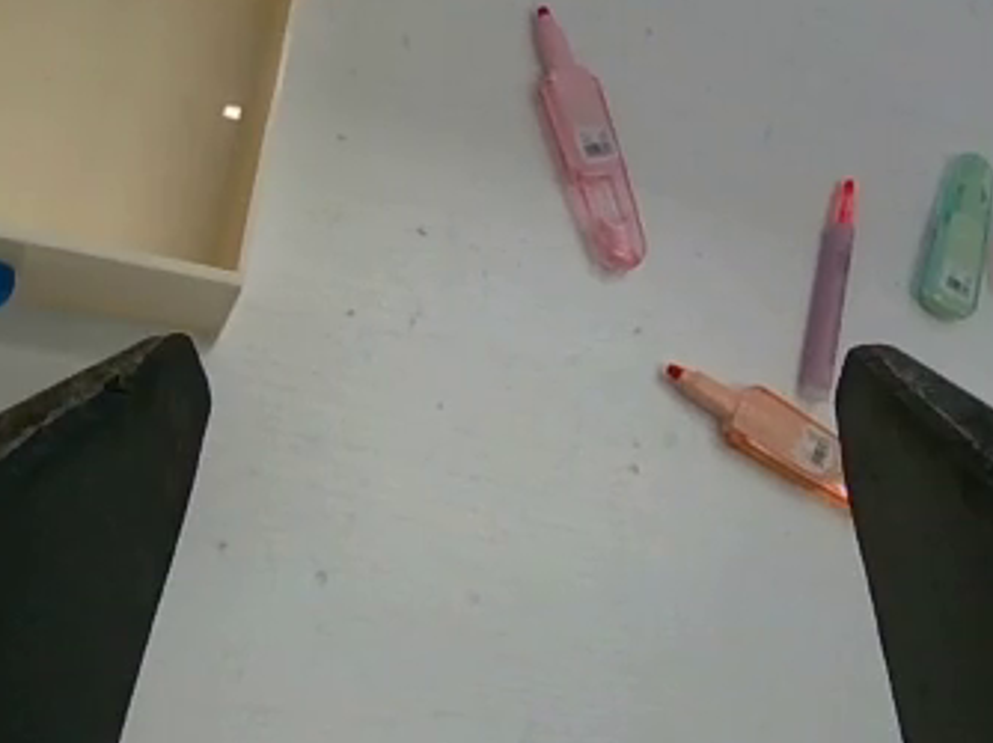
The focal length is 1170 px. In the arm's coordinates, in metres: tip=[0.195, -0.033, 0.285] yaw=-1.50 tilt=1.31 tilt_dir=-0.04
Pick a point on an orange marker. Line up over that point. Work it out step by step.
Orange marker: at (762, 423)
Going straight down, the gripper lands at: (223, 582)
Error right in the picture ≈ 0.197 m
Error up in the picture ≈ 0.069 m
Picture right, in the arm's axes = (cos(yaw), sin(yaw)) = (cos(-1.50), sin(-1.50)) = (0.071, -0.997)
Picture up, in the arm's axes = (-sin(yaw), cos(yaw)) = (0.997, 0.071)
Move = error right * picture right + error up * picture up = 0.197 * (0.071, -0.997) + 0.069 * (0.997, 0.071) = (0.083, -0.192) m
Target = tip + move = (0.195, -0.033) + (0.083, -0.192) = (0.278, -0.225) m
Distance to move = sqrt(0.083^2 + (-0.192)^2) = 0.209 m
Already lined up (within 0.02 m)? 0.209 >= 0.02, so no
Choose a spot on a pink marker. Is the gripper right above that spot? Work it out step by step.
Pink marker: at (575, 117)
Going straight down, the gripper lands at: (223, 582)
Error right in the picture ≈ 0.116 m
Error up in the picture ≈ 0.187 m
Picture right, in the arm's axes = (cos(yaw), sin(yaw)) = (cos(-1.50), sin(-1.50)) = (0.071, -0.997)
Picture up, in the arm's axes = (-sin(yaw), cos(yaw)) = (0.997, 0.071)
Move = error right * picture right + error up * picture up = 0.116 * (0.071, -0.997) + 0.187 * (0.997, 0.071) = (0.195, -0.102) m
Target = tip + move = (0.195, -0.033) + (0.195, -0.102) = (0.390, -0.135) m
Distance to move = sqrt(0.195^2 + (-0.102)^2) = 0.220 m
Lined up (within 0.02 m)? 0.220 >= 0.02, so no
